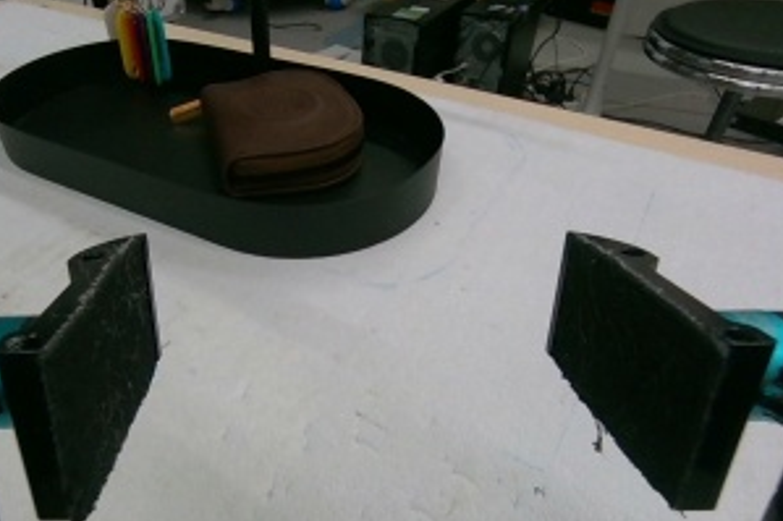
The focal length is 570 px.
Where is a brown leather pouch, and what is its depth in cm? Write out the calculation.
Location: (284, 116)
Edge pixels: (216, 146), (362, 116)
Size in the image = √((362 − 216)² + (146 − 116)²) = 149 px
True size ≈ 8.2 cm
Depth = focal length × true size ÷ size in the image = 570 × 8.2 ÷ 149 = 31.4 cm
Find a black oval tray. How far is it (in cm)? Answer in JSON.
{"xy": [66, 150], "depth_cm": 30.3}
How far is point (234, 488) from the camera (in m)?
0.186
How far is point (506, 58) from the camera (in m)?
1.580
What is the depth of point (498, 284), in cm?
25.7
